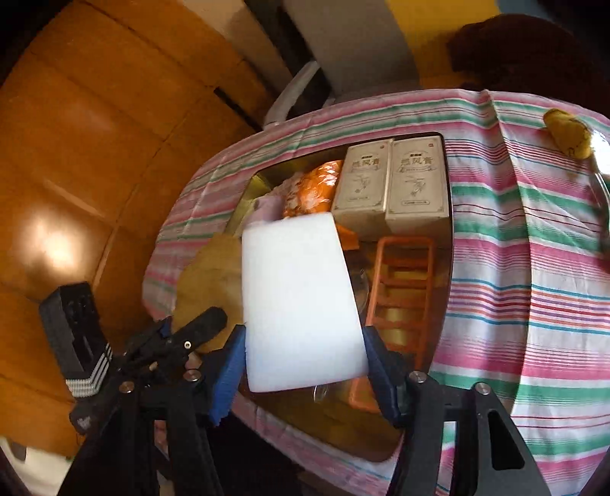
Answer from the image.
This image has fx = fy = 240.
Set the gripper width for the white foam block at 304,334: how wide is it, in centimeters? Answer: About 5.5 centimeters, judging by the image.
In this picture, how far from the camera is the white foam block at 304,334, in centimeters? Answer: Roughly 10.6 centimeters.
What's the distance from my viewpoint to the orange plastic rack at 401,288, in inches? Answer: Approximately 7.8 inches.
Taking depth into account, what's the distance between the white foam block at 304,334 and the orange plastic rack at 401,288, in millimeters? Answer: Roughly 127 millimeters.
